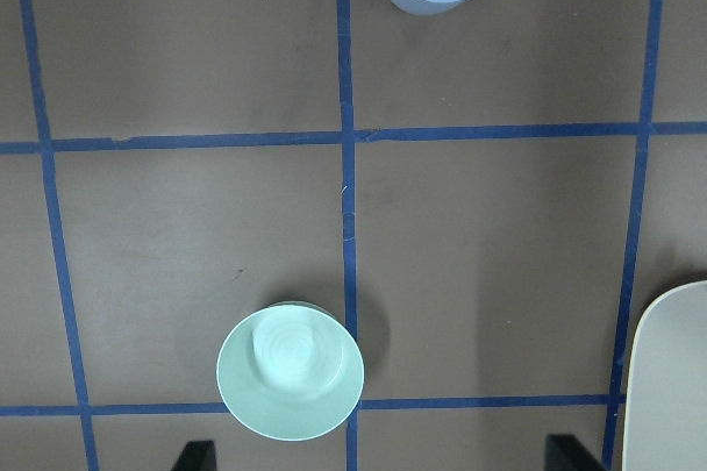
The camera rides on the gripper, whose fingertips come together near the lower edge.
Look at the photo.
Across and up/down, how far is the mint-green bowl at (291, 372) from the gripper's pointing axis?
It's 5.4 centimetres left and 8.2 centimetres down in the gripper's frame.
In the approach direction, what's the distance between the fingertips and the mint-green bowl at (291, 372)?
About 31.3 centimetres.
